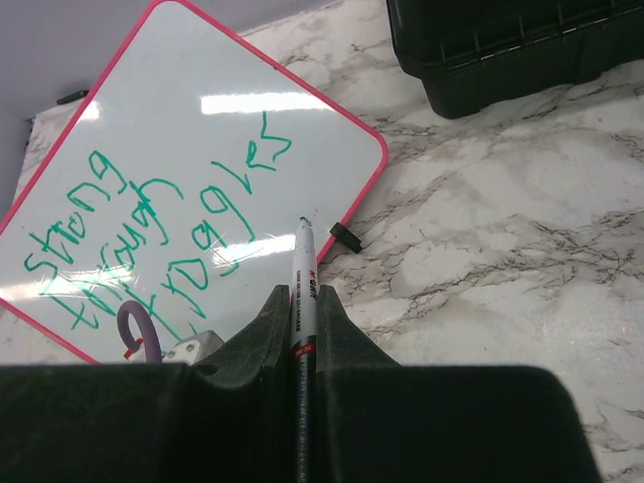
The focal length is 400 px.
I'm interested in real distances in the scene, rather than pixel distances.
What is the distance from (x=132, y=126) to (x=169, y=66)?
0.225ft

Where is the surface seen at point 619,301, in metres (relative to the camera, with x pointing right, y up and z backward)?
(0.233, -0.046, -0.309)

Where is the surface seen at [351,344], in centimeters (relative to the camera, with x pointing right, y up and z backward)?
(0.6, -2.3, -9.0)

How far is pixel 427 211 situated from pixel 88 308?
34.9 centimetres

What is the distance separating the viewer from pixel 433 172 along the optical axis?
15.82 inches

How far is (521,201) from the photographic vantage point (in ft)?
1.180

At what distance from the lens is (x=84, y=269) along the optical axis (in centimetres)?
38.6

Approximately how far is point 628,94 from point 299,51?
1.225 ft

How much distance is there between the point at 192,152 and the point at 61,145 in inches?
5.05

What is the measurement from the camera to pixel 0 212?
724 mm

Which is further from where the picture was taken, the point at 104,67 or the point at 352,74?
the point at 104,67

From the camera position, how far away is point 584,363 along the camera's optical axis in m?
0.307

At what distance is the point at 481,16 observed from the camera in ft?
0.921

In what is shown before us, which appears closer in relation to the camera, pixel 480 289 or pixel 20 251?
pixel 480 289

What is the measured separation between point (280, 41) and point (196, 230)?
31.8 centimetres

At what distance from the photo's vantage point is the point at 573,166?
351 millimetres

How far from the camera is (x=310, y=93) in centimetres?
38.8

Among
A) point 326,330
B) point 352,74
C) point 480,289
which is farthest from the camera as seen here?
point 352,74

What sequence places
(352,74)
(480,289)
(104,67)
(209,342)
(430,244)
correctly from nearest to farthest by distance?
(209,342), (480,289), (430,244), (352,74), (104,67)

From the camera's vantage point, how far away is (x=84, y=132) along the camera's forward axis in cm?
38.3

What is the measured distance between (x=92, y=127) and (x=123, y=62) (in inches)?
2.75

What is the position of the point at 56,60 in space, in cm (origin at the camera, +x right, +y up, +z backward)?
(-44.2, 30.2, -64.4)
